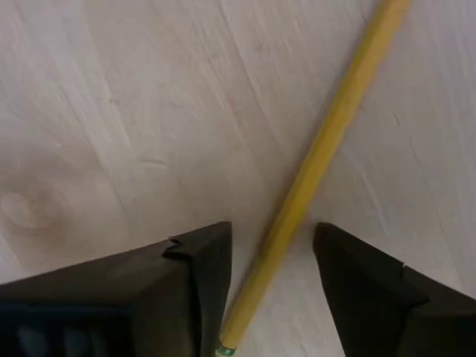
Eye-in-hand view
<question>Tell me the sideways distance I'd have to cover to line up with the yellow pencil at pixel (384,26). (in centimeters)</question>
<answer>right by 3.0 centimeters</answer>
